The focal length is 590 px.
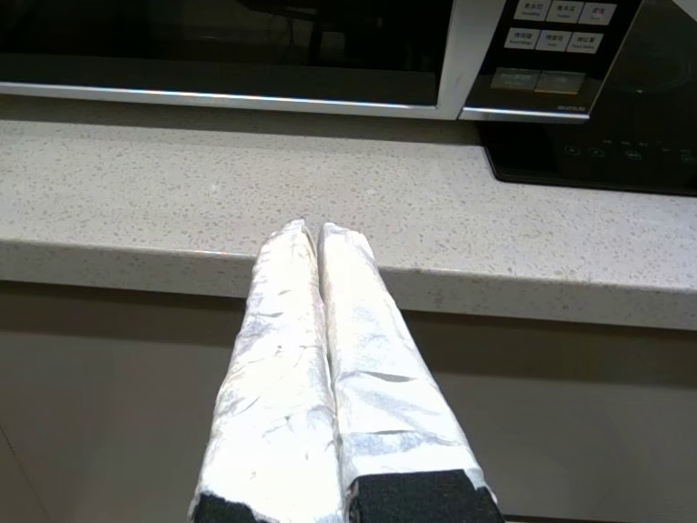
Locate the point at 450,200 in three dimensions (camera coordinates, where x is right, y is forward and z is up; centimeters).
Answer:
(7.0, 43.7, 4.2)

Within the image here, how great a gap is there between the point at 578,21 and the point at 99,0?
334 millimetres

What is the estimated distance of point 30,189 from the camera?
396 mm

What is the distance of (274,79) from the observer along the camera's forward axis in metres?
0.462

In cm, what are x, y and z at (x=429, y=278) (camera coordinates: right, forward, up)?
(4.9, 38.7, -1.1)

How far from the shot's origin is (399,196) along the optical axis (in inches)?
17.10

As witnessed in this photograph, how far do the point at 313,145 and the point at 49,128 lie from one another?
211 millimetres

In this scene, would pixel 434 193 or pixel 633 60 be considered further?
pixel 633 60

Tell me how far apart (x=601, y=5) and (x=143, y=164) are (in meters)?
0.332

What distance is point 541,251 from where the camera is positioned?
40.6 cm

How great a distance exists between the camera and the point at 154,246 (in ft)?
1.221

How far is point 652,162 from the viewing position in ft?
1.629

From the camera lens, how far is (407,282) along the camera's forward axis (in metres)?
0.389

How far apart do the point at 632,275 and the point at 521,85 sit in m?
0.161

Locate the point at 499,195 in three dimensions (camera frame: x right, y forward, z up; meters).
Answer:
(0.106, 0.450, 0.047)

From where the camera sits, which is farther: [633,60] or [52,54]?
[633,60]

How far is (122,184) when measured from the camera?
1.351 ft

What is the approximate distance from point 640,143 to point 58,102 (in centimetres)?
47.7

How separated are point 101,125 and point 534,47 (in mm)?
331

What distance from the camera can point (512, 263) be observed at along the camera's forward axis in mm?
395
